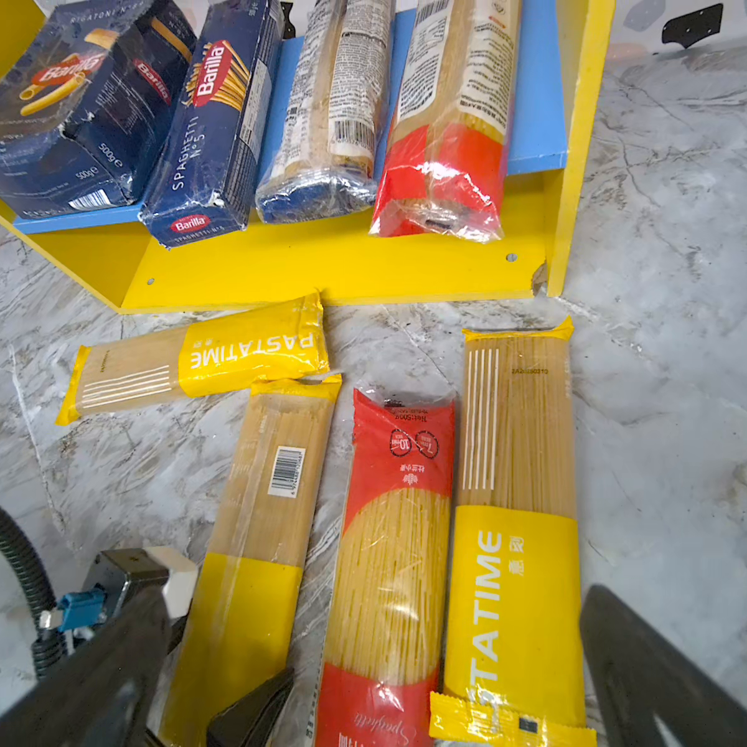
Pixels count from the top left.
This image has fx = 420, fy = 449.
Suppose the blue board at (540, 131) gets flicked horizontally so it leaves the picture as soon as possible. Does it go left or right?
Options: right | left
right
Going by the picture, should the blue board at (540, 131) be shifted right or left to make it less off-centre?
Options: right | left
left
